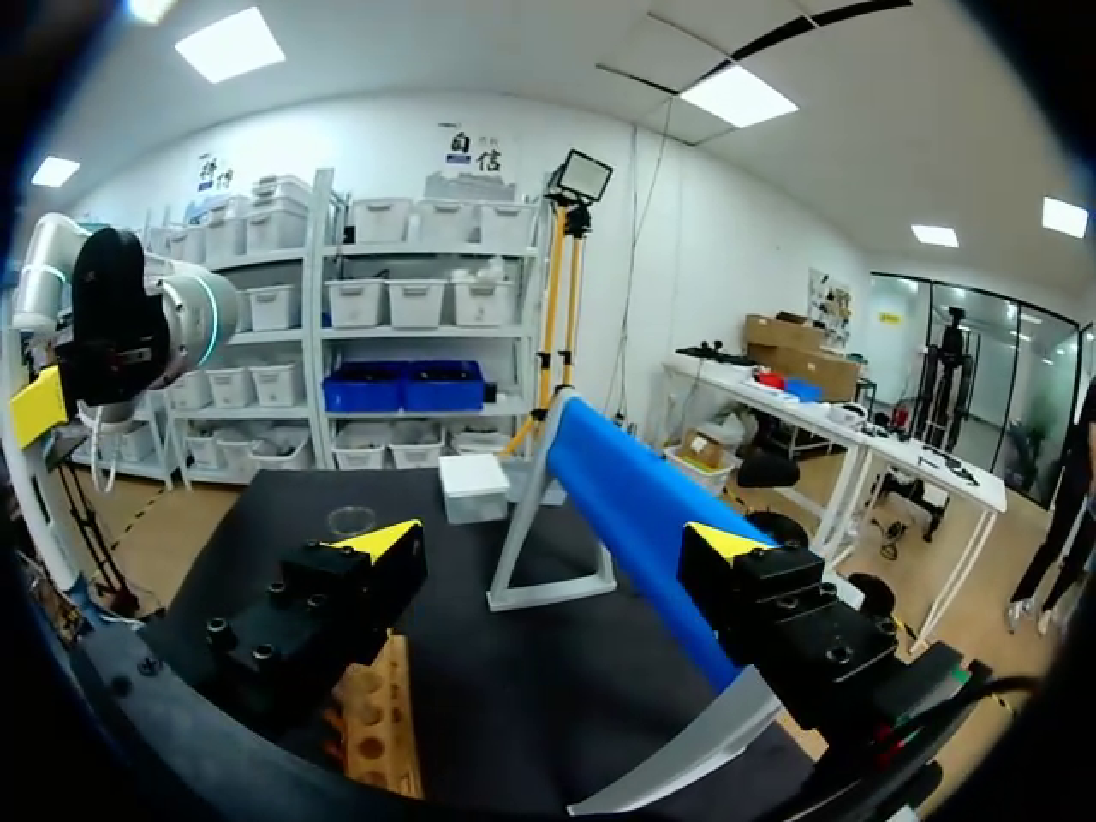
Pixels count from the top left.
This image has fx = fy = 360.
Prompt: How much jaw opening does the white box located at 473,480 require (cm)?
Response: 10.0cm.

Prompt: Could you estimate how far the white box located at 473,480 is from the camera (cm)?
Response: 56.9cm.

